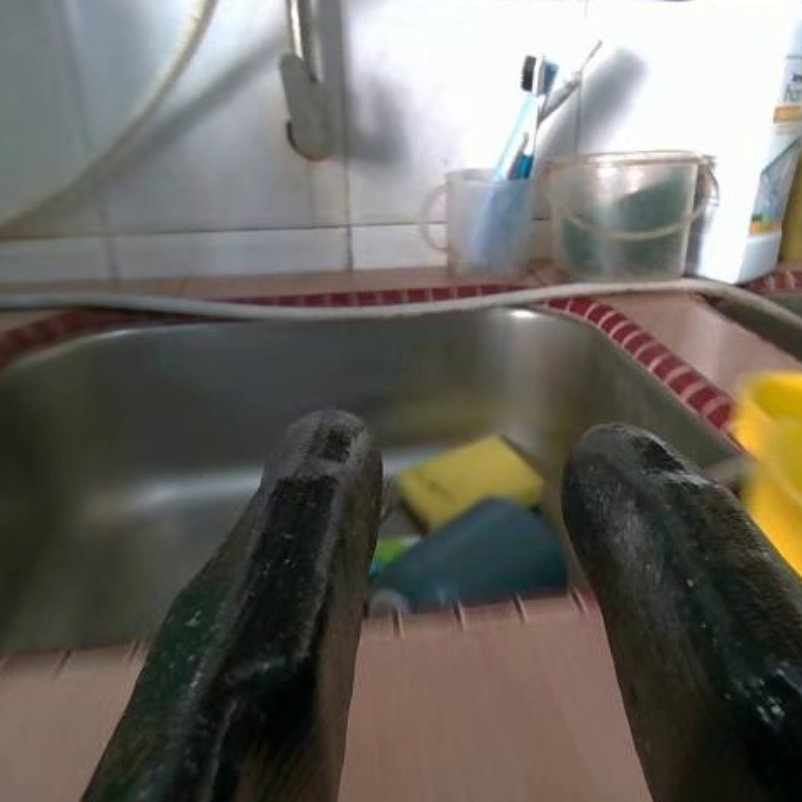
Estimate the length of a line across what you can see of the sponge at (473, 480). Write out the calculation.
True size ≈ 9.7 cm
Opposite edges: (402, 497), (529, 467)
Size in the image = √((529 − 402)² + (497 − 467)²) = 130 px
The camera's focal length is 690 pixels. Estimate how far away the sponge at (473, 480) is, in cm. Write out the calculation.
Depth = focal length × true size ÷ size in the image = 690 × 9.7 ÷ 130 = 51.5 cm
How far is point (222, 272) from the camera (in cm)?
54.7
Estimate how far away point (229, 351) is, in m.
0.486
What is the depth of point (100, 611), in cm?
42.1
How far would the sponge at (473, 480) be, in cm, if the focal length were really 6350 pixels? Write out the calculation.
Depth = focal length × true size ÷ size in the image = 6350 × 9.7 ÷ 130 = 473.8 cm
